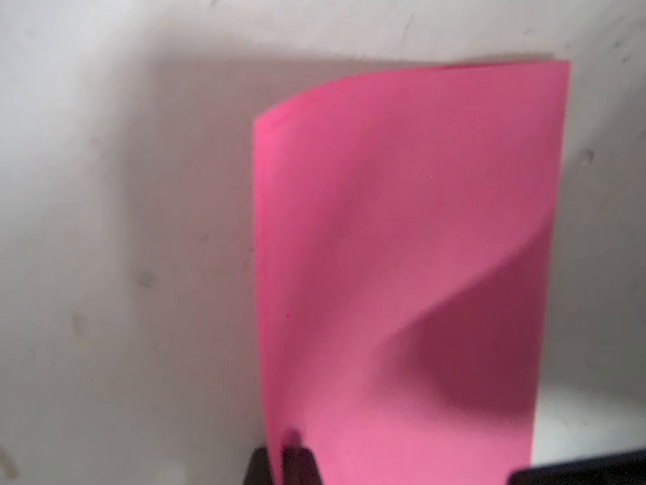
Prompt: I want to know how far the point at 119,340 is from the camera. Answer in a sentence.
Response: The depth is 8.2 cm.

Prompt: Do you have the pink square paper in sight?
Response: yep

